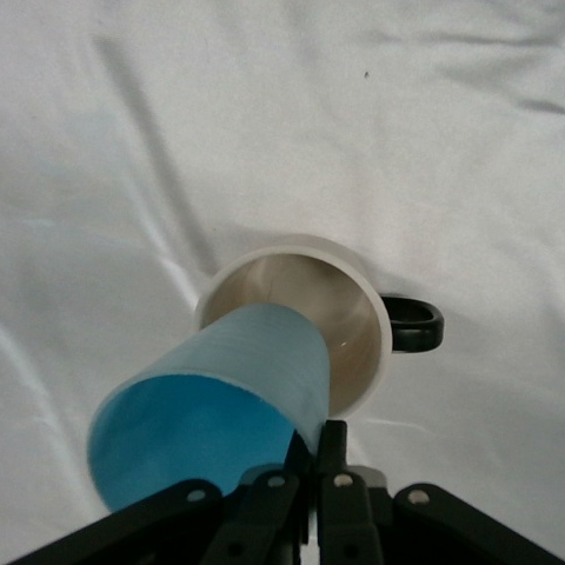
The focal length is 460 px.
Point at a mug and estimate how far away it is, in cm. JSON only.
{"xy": [358, 313], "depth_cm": 29.0}
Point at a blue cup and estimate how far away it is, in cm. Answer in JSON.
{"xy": [223, 396], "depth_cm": 20.5}
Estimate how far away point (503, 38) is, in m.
0.264
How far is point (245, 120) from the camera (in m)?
0.274
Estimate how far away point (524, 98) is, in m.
0.271
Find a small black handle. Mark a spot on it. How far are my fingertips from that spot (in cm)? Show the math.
Where the fingertips would meet: pixel (321, 460), depth ≈ 16.4 cm
Small black handle: pixel (414, 325), depth ≈ 25.7 cm
Forward = object depth - fingertip depth = 25.7 - 16.4 = 9.3 cm
Right of the fingertips ≈ 4.7 cm
Down from the fingertips ≈ -4.1 cm
Total distance = sqrt(forward^2 + right^2 + down^2) = sqrt(9.3^2 + 4.7^2 + (-4.1)^2) = 11.2 cm
